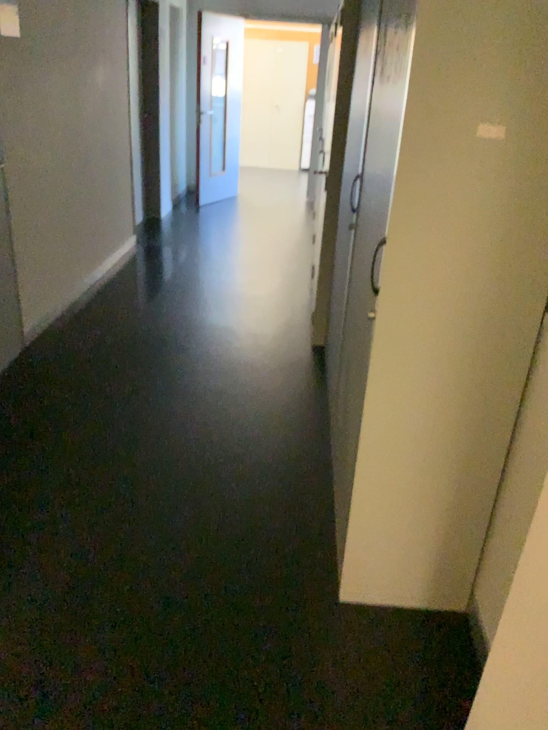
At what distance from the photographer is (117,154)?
482 centimetres

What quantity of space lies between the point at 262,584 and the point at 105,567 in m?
0.53

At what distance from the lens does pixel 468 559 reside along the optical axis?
1.84m

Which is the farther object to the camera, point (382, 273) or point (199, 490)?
point (199, 490)

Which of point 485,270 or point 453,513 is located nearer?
point 485,270

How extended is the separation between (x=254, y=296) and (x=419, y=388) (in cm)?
292

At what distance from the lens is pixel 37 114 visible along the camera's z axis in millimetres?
3303

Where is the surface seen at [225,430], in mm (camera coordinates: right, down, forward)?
(-218, 338, 2820)

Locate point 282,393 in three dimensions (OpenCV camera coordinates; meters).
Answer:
(0.05, 0.19, 3.16)

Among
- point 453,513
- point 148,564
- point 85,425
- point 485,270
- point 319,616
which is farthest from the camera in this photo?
point 85,425

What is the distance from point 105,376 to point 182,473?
3.14 ft

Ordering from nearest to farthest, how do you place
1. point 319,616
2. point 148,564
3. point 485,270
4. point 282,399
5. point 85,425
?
point 485,270
point 319,616
point 148,564
point 85,425
point 282,399

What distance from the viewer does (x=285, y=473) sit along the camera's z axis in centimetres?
254

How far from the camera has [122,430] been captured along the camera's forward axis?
9.09 feet

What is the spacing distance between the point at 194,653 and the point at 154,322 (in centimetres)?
249

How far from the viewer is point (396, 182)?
1.41m

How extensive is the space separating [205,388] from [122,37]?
309 centimetres

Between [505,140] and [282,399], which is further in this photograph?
[282,399]

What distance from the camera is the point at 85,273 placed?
169 inches

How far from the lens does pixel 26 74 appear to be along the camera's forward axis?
3133mm

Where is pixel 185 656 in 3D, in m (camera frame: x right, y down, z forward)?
(-0.24, 0.84, 1.72)

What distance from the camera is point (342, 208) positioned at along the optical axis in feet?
9.84

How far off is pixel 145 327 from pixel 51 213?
0.86 metres
